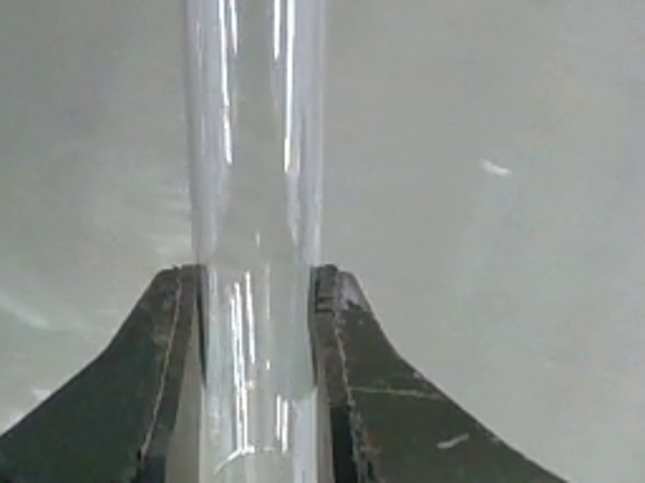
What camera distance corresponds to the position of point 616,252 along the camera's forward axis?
357 mm

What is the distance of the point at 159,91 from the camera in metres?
0.259

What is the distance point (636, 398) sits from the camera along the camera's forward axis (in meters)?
0.380

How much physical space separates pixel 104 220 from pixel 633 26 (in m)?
0.192

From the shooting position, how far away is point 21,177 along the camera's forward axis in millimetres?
246

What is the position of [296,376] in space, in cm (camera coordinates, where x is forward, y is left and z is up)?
(13.9, 0.4, -1.9)

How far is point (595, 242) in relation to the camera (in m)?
0.351

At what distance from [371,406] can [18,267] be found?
0.178 metres

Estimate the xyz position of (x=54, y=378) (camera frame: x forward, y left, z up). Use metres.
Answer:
(0.264, 0.073, -0.037)

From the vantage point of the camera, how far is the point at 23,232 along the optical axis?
0.820 feet

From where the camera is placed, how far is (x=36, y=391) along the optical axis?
26.3 centimetres

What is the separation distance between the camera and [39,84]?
0.242 m

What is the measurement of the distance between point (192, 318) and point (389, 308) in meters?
0.194

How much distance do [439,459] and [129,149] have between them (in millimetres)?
192

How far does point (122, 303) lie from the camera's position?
269 mm

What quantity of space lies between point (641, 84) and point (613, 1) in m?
0.032

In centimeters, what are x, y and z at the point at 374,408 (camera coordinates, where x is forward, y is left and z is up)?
(9.4, -0.5, -1.6)

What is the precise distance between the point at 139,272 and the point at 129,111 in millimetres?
45
